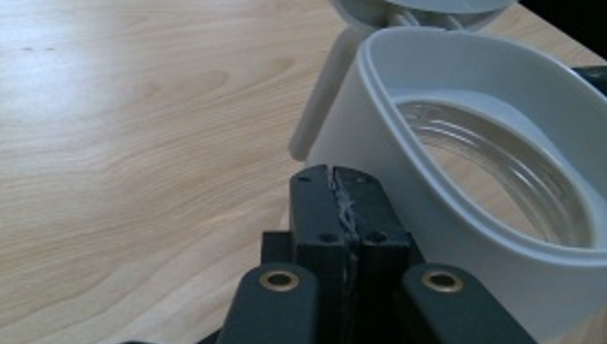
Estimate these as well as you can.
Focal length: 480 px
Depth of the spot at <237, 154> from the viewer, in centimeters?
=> Looks like 22.7 cm.
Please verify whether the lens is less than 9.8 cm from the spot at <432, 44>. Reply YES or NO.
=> NO.
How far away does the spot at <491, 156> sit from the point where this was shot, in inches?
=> It's 5.7 in away.
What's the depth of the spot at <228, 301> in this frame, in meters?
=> Roughly 0.171 m.
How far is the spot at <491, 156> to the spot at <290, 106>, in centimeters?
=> About 14.1 cm apart.
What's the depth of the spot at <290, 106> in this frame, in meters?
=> I'd estimate 0.267 m.
